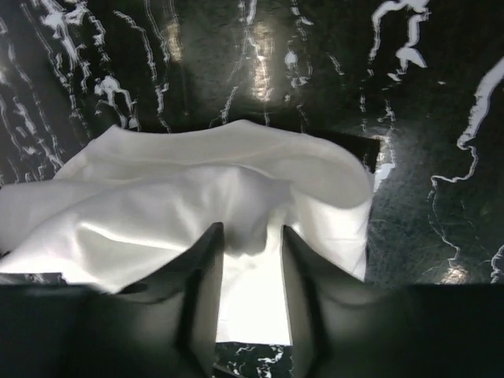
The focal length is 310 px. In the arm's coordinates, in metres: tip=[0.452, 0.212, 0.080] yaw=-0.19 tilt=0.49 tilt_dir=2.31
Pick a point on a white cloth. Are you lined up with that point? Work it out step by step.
White cloth: pixel (137, 197)
Where the gripper would land: (251, 232)
Offset right in the image ≈ -0.062 m
Offset up in the image ≈ 0.008 m
Image right, in the arm's axes = (cos(yaw), sin(yaw)) = (cos(-0.19), sin(-0.19)) = (0.982, -0.189)
Image up, in the arm's axes = (-sin(yaw), cos(yaw)) = (0.189, 0.982)
Move = offset right · image right + offset up · image up = -0.062 · (0.982, -0.189) + 0.008 · (0.189, 0.982) = (-0.059, 0.020) m
Goal = tip + move = (0.452, 0.212) + (-0.059, 0.020) = (0.393, 0.232) m
Length of the move = √((-0.059)² + 0.020²) = 0.062 m
Lined up (within 0.02 m)? 0.062 ≥ 0.02, so no
